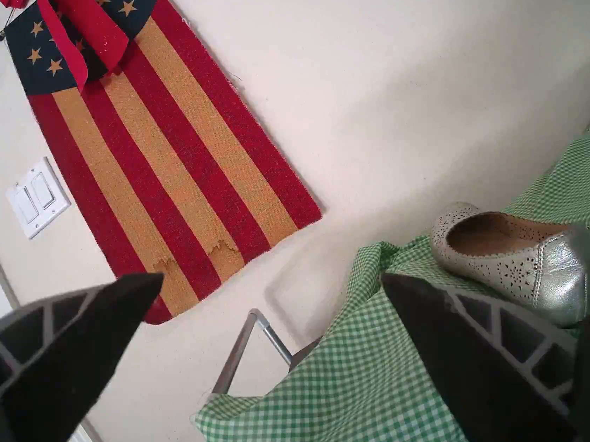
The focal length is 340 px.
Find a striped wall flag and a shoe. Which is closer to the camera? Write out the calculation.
Striped wall flag: at (182, 187), depth ≈ 55.8 cm
Shoe: at (542, 264), depth ≈ 21.1 cm
Compare the depths: 21.1 < 55.8
Answer: shoe
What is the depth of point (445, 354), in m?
0.078
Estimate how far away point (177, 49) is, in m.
0.582
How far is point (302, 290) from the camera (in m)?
0.522
